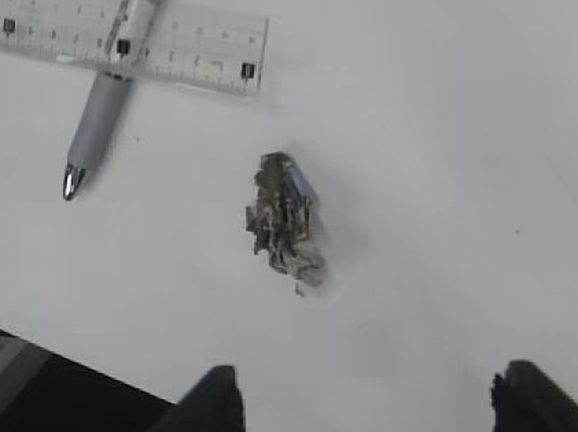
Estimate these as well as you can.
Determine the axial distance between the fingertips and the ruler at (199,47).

6.0 inches

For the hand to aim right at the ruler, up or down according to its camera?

up

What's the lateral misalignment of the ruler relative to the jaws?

left by 2.2 inches

